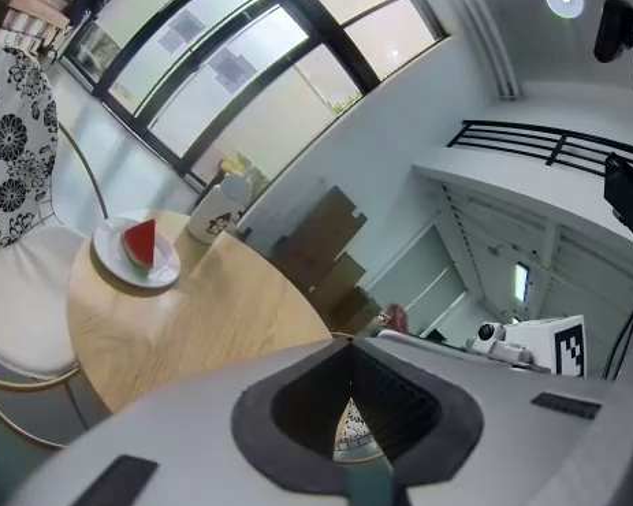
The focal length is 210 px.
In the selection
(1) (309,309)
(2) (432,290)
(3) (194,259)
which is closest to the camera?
(3) (194,259)

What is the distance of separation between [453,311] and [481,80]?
476.5 centimetres

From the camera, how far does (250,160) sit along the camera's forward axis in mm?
2394

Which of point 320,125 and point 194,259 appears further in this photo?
point 320,125

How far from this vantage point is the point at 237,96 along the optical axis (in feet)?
6.562

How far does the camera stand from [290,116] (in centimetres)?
224.4

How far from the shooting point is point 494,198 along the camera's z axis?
6.349ft

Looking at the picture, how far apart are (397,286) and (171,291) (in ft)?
11.812

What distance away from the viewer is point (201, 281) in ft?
1.232

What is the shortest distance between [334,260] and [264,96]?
2222mm

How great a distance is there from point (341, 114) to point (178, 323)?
2831 millimetres

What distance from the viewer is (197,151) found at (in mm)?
2187

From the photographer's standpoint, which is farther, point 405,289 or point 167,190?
point 405,289

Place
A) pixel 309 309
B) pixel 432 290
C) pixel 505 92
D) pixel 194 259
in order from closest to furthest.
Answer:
pixel 194 259 → pixel 309 309 → pixel 505 92 → pixel 432 290

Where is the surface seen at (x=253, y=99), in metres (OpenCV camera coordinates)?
(-0.794, -1.771, 2.054)

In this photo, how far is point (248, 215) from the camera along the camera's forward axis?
2.466 meters

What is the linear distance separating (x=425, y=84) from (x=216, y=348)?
3372 millimetres

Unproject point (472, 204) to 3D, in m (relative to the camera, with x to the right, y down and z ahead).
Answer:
(2.202, -0.678, 2.387)

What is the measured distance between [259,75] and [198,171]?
133.6 centimetres

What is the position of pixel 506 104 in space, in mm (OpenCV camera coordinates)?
(2938, -2363, 1962)

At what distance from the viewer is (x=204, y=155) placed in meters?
2.228

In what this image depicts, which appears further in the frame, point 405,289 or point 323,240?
point 405,289

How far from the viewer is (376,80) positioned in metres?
2.134
